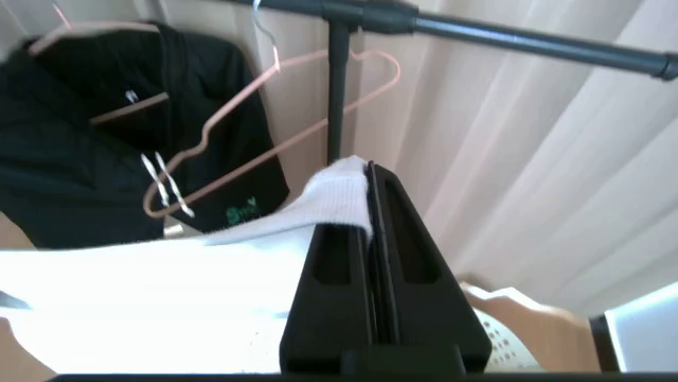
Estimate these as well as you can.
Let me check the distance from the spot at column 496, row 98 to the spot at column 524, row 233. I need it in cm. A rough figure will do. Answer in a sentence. The segment joining the spot at column 496, row 98 and the spot at column 524, row 233 has a length of 50 cm.
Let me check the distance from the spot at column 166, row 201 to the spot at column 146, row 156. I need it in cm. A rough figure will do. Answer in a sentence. The segment joining the spot at column 166, row 201 and the spot at column 146, row 156 has a length of 12 cm.
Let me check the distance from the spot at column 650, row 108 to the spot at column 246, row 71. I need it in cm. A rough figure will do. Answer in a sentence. The segment joining the spot at column 650, row 108 and the spot at column 246, row 71 has a length of 73 cm.
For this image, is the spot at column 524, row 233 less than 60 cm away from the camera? Nope.
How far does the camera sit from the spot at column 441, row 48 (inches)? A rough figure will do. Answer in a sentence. Relative to the camera, the spot at column 441, row 48 sits at a depth of 25 in.
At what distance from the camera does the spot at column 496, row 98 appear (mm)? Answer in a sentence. The spot at column 496, row 98 has a depth from the camera of 674 mm.
